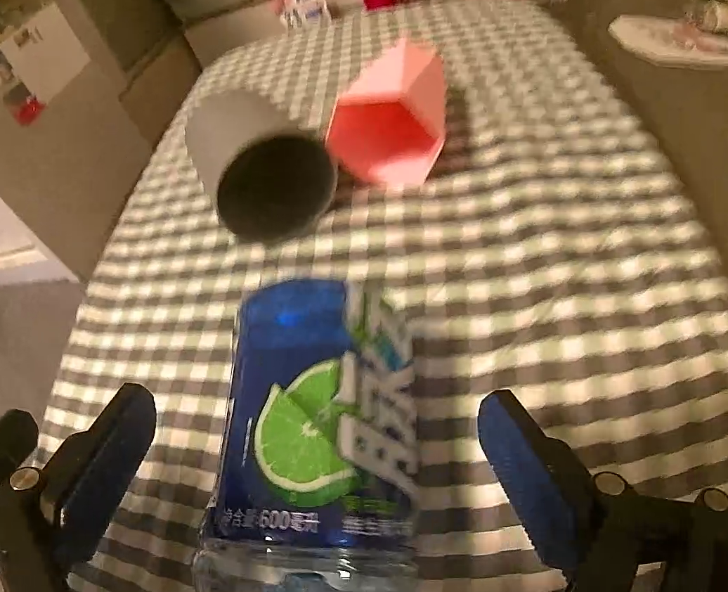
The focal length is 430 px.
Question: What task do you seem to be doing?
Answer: I seem to be lining up my open gripper to grasp the bottle.

Question: distance from the spot at pixel [450, 311] to the blue lime-label bottle @ [311, 430]?
Answer: Approximately 4 in.

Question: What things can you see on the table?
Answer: A bottle, a grey cup, a pinkish-red angular container and a checked cloth

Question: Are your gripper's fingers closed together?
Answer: No, they are apart

